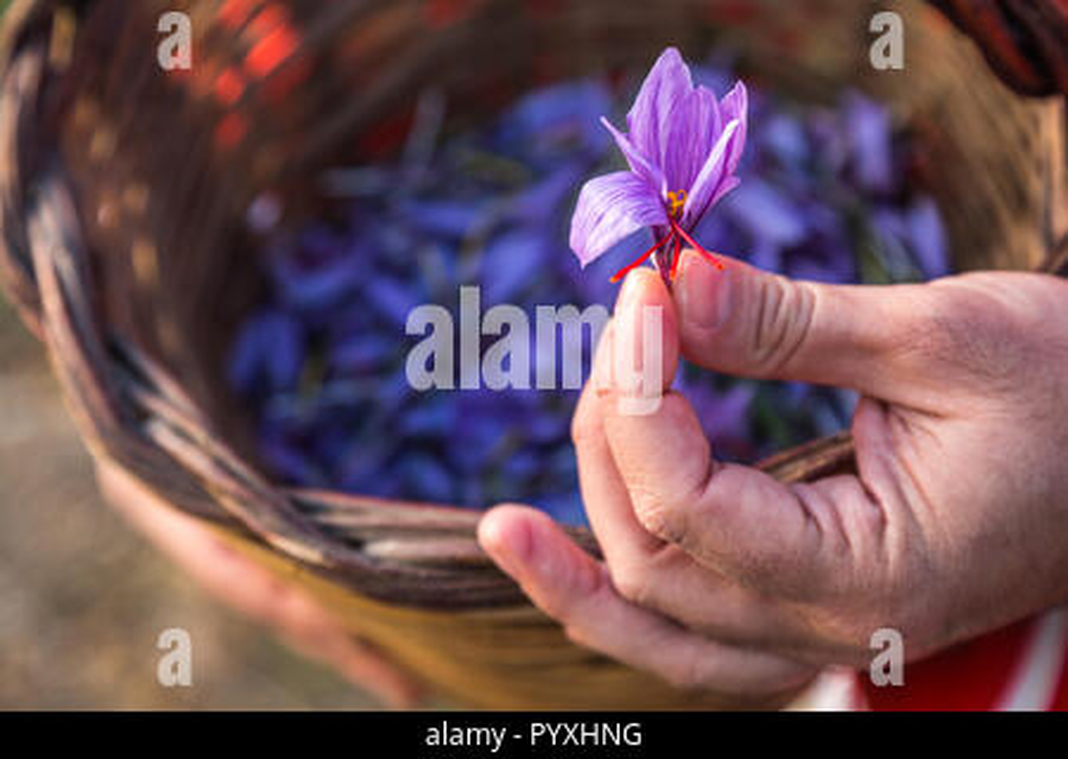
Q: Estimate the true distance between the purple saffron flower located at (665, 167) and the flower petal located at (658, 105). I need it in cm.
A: 1.6 cm
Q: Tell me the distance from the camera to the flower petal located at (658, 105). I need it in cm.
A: 35.1 cm
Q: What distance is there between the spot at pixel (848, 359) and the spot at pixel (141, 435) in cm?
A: 20.4 cm
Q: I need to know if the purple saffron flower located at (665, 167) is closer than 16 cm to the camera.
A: no
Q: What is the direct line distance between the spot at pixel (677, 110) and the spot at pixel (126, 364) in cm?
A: 20.4 cm
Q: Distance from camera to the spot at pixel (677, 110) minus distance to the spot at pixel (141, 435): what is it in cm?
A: -9.8 cm
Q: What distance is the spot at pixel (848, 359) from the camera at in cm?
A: 39.2 cm
